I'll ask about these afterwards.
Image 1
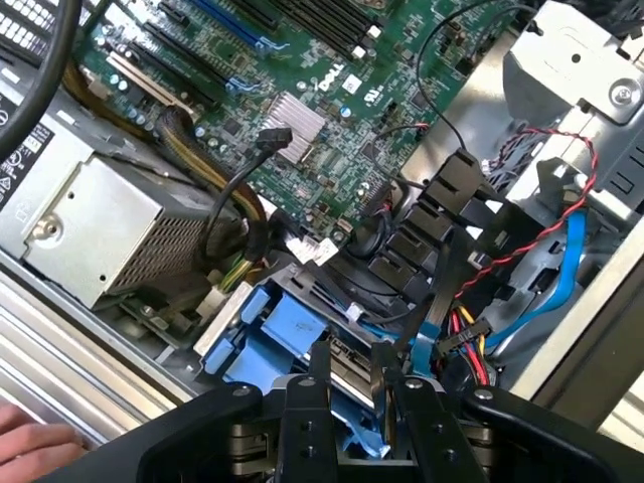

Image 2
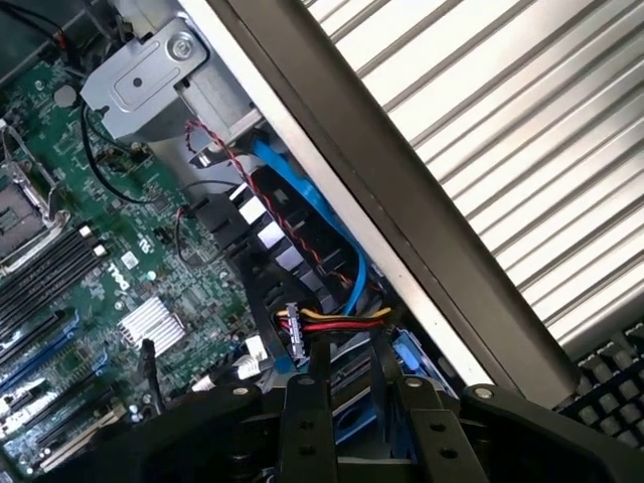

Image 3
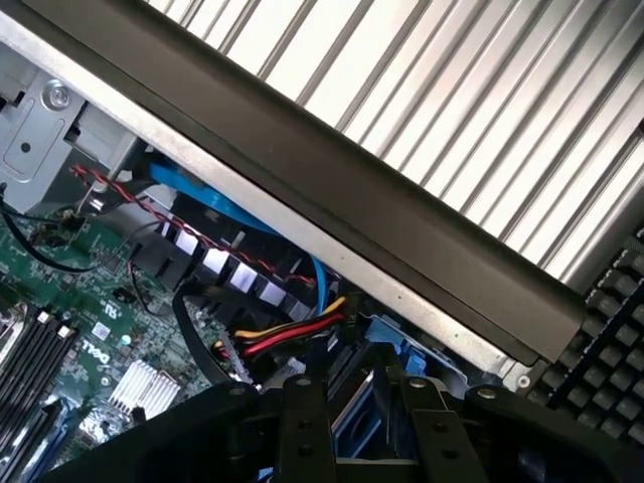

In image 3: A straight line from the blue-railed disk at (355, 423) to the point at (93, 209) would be 17.5 cm long.
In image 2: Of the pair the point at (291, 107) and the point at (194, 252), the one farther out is the point at (194, 252).
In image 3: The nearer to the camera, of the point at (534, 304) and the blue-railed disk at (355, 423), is the point at (534, 304).
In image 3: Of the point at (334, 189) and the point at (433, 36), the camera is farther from the point at (433, 36).
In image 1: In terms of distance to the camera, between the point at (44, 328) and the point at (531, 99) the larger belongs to the point at (44, 328).
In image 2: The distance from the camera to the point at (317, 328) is 17.0 cm.
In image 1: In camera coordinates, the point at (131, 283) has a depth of 21.5 cm.
